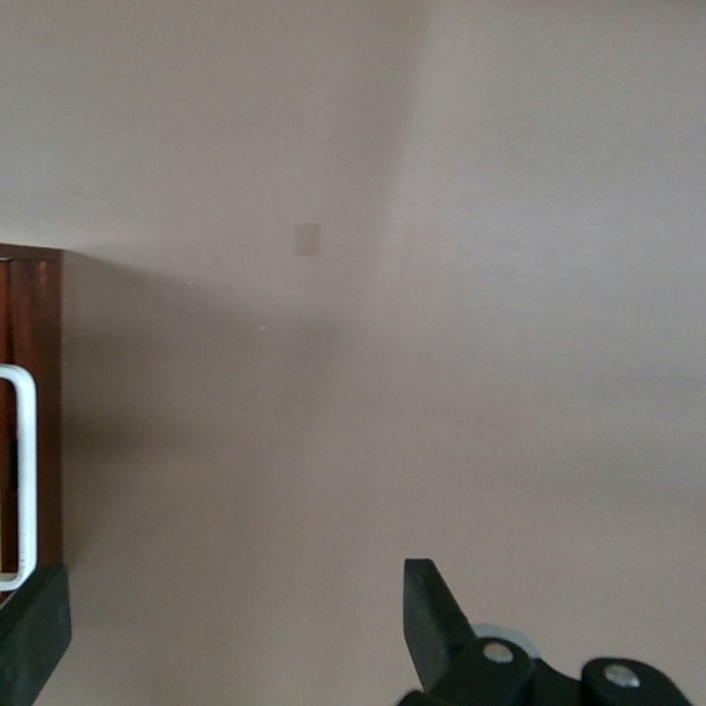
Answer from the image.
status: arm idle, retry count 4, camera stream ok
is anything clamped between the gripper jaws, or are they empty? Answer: Nothing visible between the jaws
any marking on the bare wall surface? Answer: A small, faint, darker square patch
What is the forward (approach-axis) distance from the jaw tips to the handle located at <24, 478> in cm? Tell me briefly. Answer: Around 23.9 cm to go.
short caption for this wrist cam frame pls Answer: Gripper near a wooden cabinet by a plain wall
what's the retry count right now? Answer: The retry count is 4.
